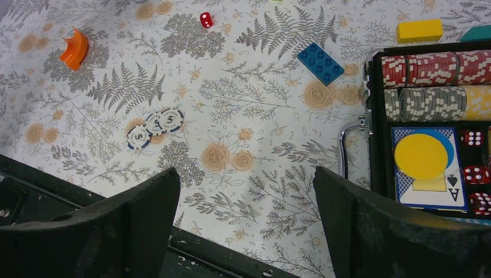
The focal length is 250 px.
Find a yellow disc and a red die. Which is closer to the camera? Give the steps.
Yellow disc: at (420, 153), depth: about 26.6 cm
Red die: at (205, 17), depth: about 41.2 cm
Comparison: 26.6 < 41.2
Closer: yellow disc
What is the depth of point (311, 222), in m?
0.31
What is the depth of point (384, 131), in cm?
27.8
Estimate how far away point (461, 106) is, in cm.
26.4
